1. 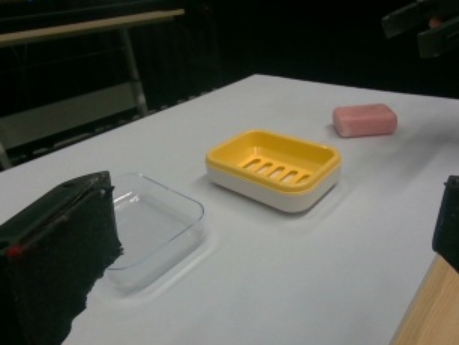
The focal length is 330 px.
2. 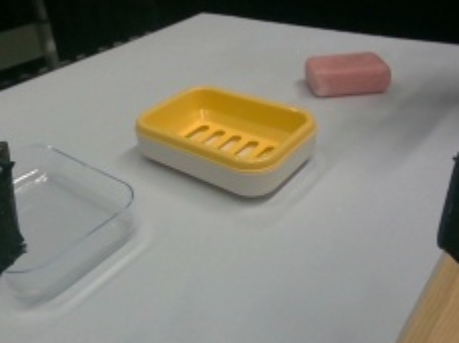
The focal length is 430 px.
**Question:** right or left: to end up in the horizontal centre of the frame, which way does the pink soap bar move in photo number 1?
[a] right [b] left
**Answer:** [b] left

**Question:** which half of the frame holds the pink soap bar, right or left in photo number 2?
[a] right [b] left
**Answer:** [a] right

